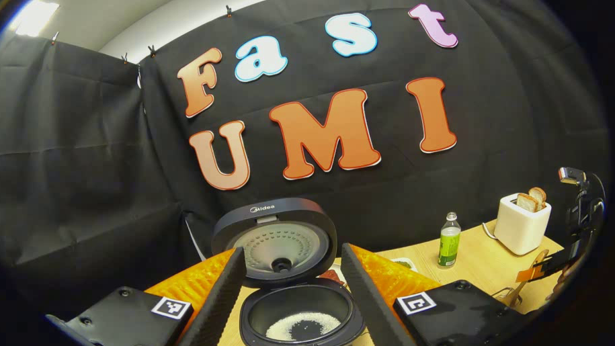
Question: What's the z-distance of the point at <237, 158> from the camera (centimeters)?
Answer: 80.4

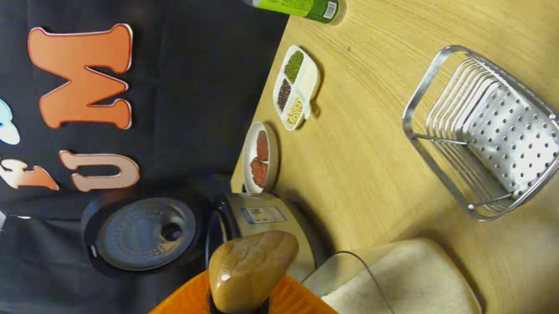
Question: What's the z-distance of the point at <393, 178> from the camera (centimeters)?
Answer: 30.7

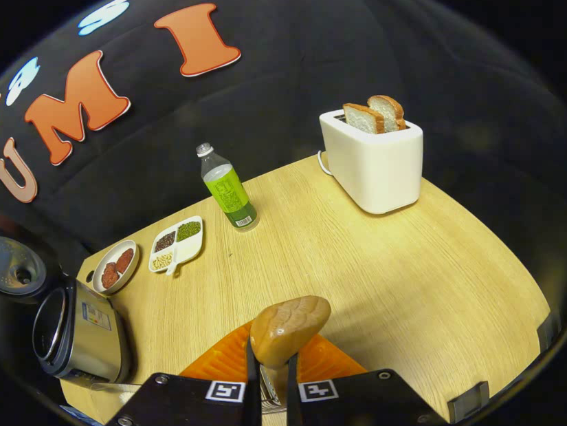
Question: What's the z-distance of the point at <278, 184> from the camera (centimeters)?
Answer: 54.2

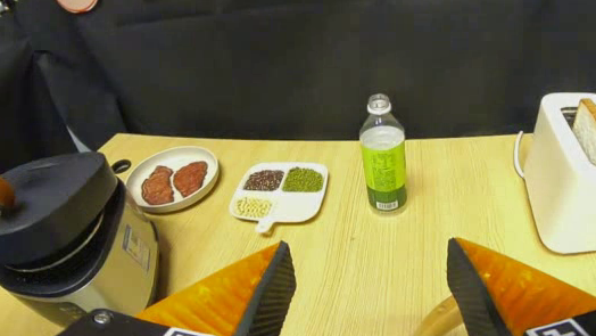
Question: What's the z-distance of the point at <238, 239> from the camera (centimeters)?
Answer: 54.9

